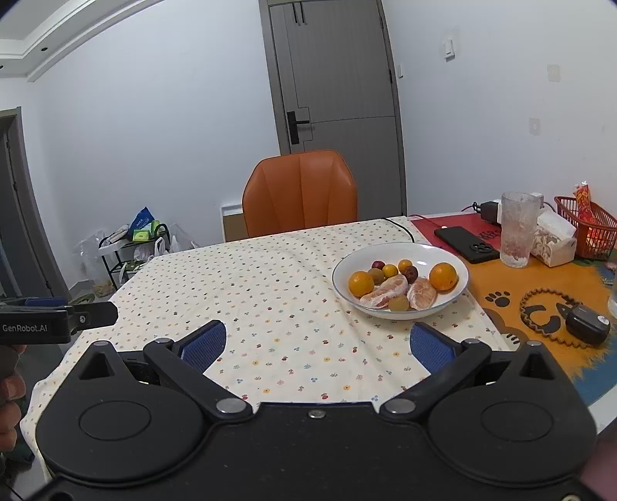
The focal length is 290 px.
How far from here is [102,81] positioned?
5.109 ft

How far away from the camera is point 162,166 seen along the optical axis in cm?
193.7

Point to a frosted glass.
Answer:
[518,233]

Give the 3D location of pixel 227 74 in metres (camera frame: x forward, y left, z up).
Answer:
(1.711, 0.650, 1.299)

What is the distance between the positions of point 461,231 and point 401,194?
1650mm

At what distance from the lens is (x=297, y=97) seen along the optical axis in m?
1.82

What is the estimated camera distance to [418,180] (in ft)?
6.02

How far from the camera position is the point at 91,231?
2071 millimetres

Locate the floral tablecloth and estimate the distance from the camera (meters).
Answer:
[270,293], 0.495 meters

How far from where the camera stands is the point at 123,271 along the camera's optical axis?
178.9 cm

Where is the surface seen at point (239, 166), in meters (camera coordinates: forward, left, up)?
(2.004, 0.573, 0.650)

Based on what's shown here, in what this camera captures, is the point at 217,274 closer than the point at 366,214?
Yes

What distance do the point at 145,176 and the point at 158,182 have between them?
0.427 feet

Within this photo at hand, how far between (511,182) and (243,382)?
42.27 inches

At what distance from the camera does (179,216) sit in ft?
6.92

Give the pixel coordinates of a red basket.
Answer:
[588, 227]

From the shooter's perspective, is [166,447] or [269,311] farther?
[269,311]

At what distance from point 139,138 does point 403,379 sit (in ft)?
7.84

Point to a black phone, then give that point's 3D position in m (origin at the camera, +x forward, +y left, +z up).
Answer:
(467, 244), at (0.542, -0.312, 0.021)

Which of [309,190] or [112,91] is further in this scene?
[112,91]

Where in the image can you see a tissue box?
(553,239)

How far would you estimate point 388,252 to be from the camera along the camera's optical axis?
1.670 ft
